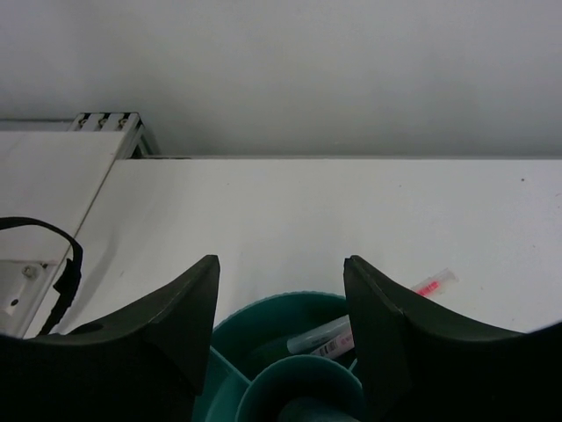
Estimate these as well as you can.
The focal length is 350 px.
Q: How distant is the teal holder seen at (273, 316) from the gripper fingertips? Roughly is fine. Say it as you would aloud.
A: Three inches
